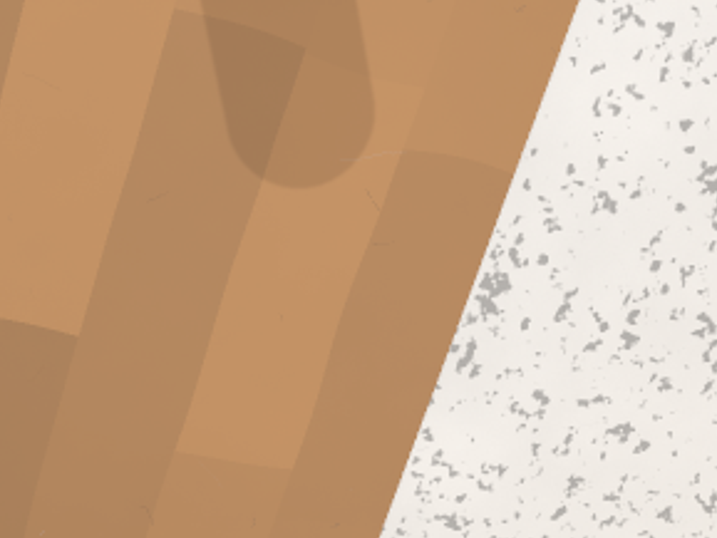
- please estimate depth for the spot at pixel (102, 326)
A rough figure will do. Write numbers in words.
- Thirty-three centimetres.
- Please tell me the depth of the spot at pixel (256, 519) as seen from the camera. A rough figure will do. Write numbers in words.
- Thirty-seven centimetres.
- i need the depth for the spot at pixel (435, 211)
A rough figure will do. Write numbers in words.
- Thirty-four centimetres.
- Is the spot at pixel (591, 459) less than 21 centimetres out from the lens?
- No.
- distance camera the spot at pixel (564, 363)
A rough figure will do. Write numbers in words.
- Thirty-seven centimetres.
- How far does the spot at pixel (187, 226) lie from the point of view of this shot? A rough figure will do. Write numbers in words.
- Thirty-two centimetres.
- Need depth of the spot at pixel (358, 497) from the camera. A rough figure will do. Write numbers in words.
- Thirty-seven centimetres.
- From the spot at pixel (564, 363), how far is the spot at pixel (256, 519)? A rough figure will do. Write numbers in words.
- Eleven centimetres.
